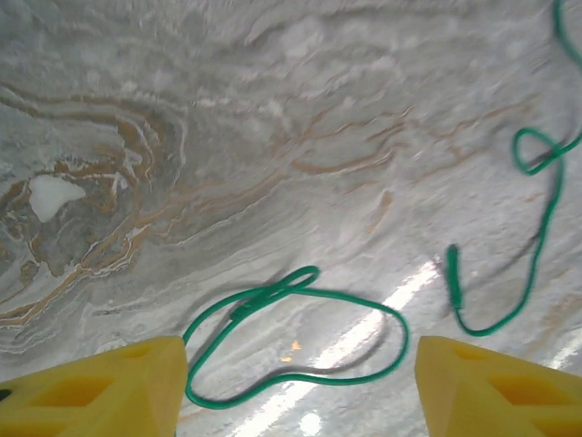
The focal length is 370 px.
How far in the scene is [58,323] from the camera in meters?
0.157

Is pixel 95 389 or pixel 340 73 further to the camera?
pixel 340 73

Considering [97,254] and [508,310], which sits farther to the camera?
[508,310]

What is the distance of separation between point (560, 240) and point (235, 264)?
0.179 metres

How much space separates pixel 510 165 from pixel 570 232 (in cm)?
5.4

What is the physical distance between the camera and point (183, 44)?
0.165 metres

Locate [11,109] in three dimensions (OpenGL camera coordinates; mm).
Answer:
(-116, 46, -153)

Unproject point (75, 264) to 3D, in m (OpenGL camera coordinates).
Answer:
(-0.093, -0.020, -0.158)

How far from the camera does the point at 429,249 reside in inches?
7.36

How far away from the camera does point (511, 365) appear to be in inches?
2.84

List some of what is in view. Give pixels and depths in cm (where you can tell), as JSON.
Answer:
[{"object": "veined marble tabletop", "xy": [272, 107], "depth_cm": 17.2}, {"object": "thin green cable", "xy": [272, 292]}]

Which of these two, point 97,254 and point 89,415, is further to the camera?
point 97,254

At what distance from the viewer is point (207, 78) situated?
0.167 meters

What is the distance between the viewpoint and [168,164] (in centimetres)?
16.4

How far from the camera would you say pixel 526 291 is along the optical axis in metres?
0.198

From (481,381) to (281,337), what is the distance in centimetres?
11.7

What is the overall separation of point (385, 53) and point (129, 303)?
6.67 inches

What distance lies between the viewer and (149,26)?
0.162 meters
